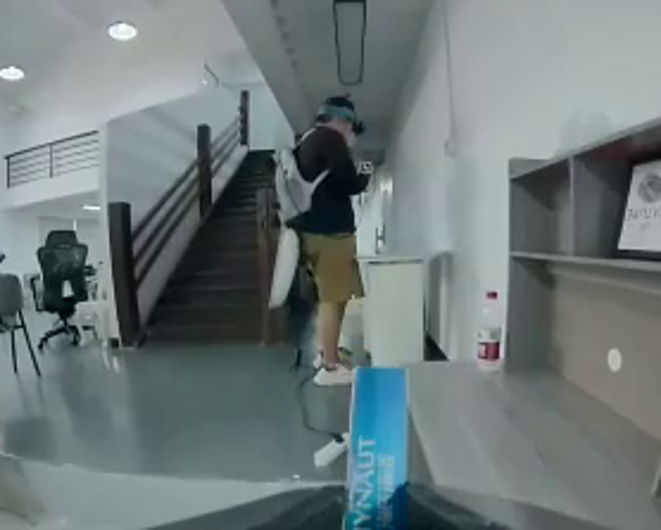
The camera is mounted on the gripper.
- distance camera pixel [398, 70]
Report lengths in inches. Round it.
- 126 inches
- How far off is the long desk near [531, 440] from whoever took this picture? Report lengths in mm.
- 541 millimeters
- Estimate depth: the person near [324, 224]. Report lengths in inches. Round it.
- 73 inches
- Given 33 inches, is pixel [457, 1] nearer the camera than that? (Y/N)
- N
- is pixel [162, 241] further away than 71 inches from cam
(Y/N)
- Y
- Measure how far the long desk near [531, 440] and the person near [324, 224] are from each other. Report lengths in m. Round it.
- 1.48 meters
